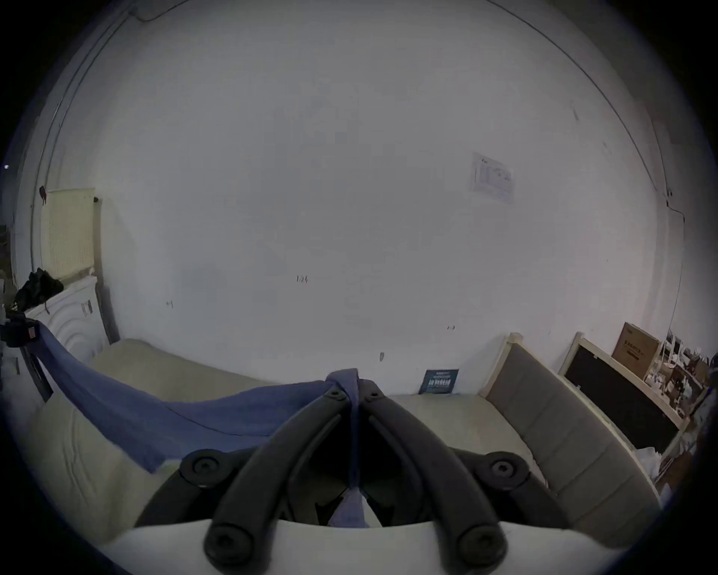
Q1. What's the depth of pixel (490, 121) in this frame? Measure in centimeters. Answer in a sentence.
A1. Along the camera's viewing axis, pixel (490, 121) is 58 centimeters out.

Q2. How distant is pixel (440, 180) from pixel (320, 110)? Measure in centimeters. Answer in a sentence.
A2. The real-world distance between pixel (320, 110) and pixel (440, 180) is approximately 49 centimeters.

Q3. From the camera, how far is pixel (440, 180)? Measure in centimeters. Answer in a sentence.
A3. Pixel (440, 180) appears at a camera distance of 65 centimeters.

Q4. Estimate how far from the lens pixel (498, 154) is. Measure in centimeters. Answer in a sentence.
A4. Pixel (498, 154) lies at roughly 62 centimeters from the camera.

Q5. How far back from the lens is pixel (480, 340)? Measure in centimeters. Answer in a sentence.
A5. In this image, the depth of pixel (480, 340) is roughly 84 centimeters.

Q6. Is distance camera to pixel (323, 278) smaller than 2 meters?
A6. Yes

